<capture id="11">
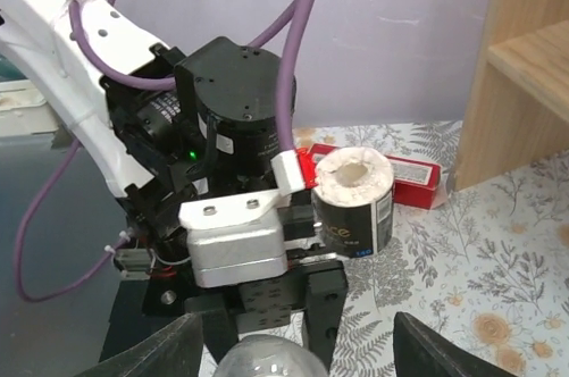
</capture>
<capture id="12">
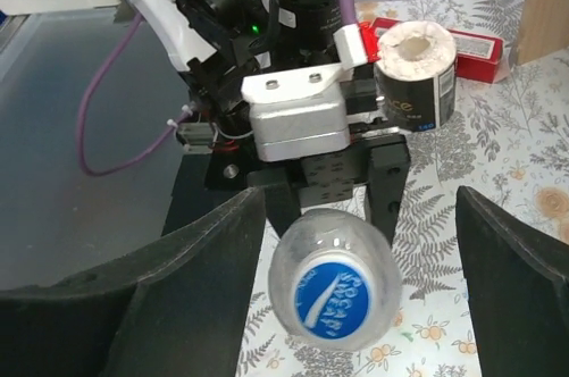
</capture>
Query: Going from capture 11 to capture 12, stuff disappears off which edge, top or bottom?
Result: top
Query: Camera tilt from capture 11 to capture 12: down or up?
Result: down
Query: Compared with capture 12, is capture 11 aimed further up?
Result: yes
